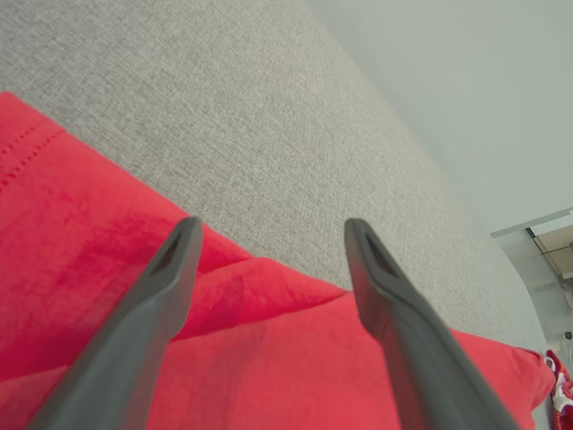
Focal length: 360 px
When you look at this photo, can you tell me which of the two, point (261, 216) or point (72, 196), is positioned farther away from the camera that took it? Reply in plain English.
Of point (261, 216) and point (72, 196), the one sitting further away is point (261, 216).
Of point (547, 312) and point (181, 191), which sits deeper in the scene? Reply in plain English.
From the camera's viewpoint, the farther of point (547, 312) and point (181, 191) is point (547, 312).
How far off is point (523, 363) from whoever took this picture? Reply in plain English.
The scene depth at point (523, 363) is 283 mm.
Along the viewing direction, how far away is point (215, 206)? Reply in plain English.
The distance between the lens and point (215, 206) is 149 mm.
How distant is point (215, 206) from point (523, 363)? Reply in plain English.
Going straight from point (523, 363) to point (215, 206) covers 277 mm.
